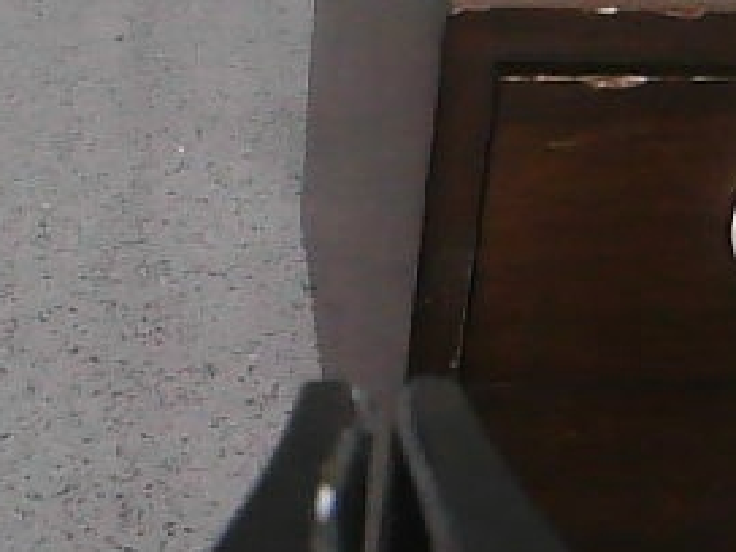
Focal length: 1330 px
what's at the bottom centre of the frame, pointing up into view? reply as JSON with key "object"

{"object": "gripper fingers"}

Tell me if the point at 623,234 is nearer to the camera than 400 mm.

yes

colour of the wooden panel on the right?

dark reddish brown

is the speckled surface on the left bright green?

No, the speckled surface on the left is light grey.

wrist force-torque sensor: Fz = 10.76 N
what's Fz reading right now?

Fz is reading 10.76 N.

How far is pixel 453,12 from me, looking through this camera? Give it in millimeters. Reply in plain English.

Pixel 453,12 sits 258 mm from the camera.

